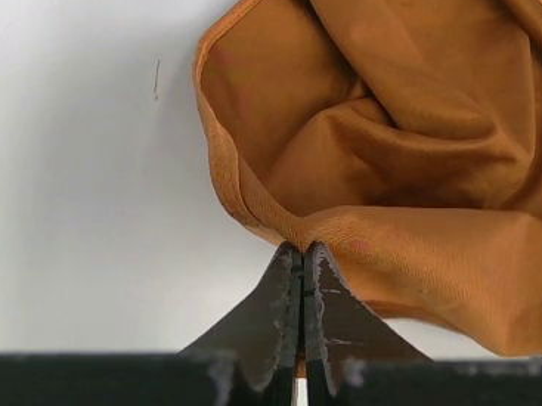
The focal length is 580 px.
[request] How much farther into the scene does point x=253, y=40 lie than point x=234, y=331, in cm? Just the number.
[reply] 26.8
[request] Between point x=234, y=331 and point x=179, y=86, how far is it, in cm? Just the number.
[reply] 27.7
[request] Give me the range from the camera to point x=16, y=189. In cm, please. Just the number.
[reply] 32.5
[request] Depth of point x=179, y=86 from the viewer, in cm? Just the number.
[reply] 34.8
